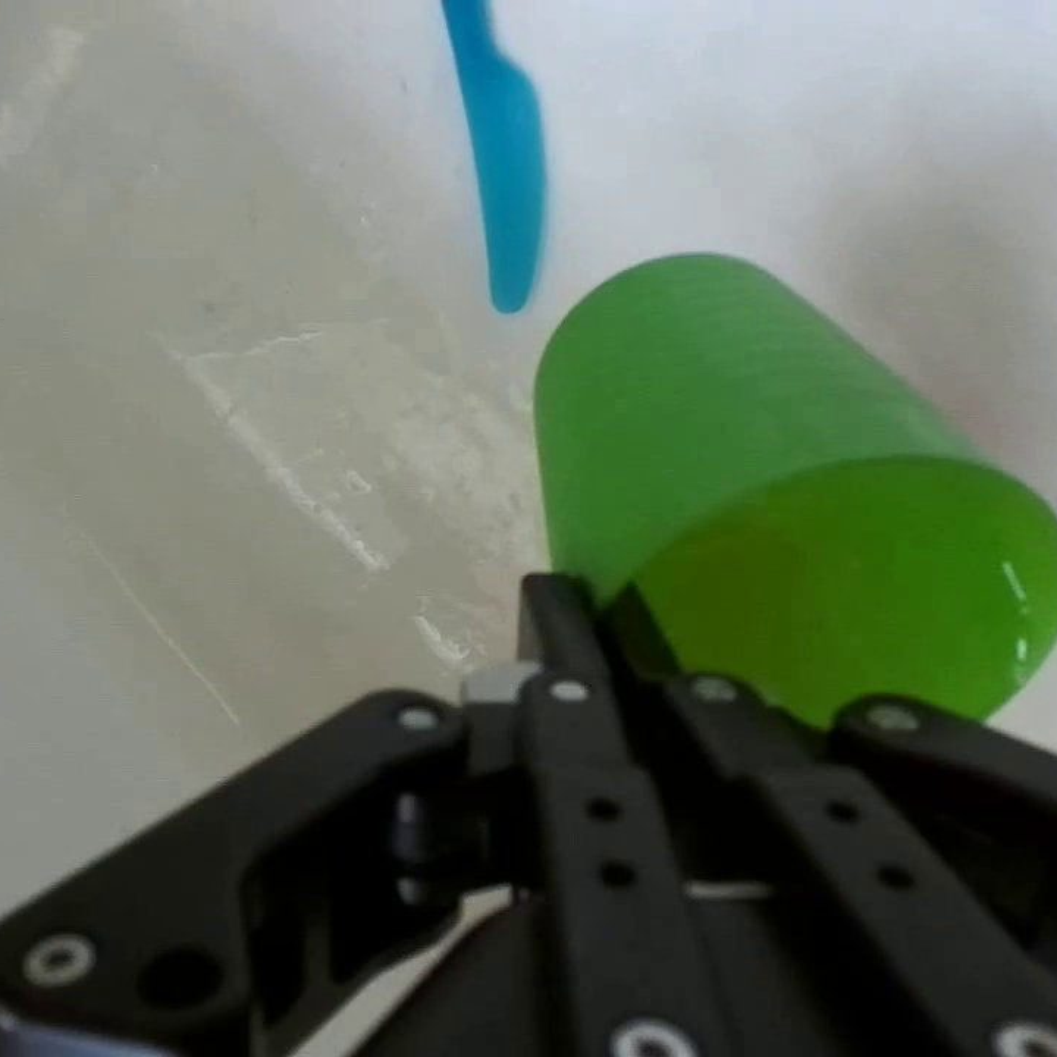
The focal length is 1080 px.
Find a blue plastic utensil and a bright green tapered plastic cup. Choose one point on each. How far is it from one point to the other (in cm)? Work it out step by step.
Blue plastic utensil: at (495, 85), depth ≈ 33.8 cm
Bright green tapered plastic cup: at (847, 562), depth ≈ 19.5 cm
Difference in the image plane ≈ 15.3 cm
Depth difference = 33.8 − 19.5 = 14.3 cm
Straight-line distance = √(difference in the image plane² + depth difference²) = √(15.3² + 14.3²) = 20.9 cm
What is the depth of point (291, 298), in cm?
37.4
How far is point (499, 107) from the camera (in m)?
0.34
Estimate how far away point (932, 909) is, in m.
0.08
